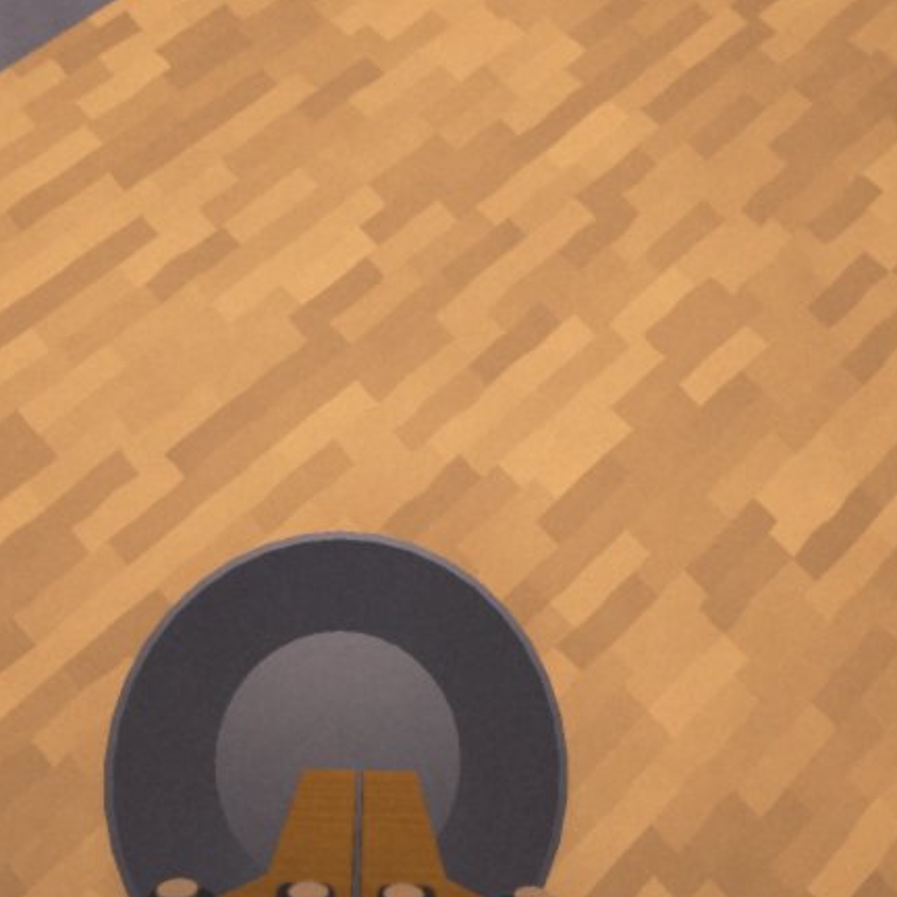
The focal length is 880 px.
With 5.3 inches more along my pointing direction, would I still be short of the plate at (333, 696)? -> yes
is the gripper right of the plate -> yes
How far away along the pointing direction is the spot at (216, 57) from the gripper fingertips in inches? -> Approx. 10.7 inches.
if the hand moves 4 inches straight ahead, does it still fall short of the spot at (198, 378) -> yes
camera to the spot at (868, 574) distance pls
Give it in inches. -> Looks like 14.0 inches.
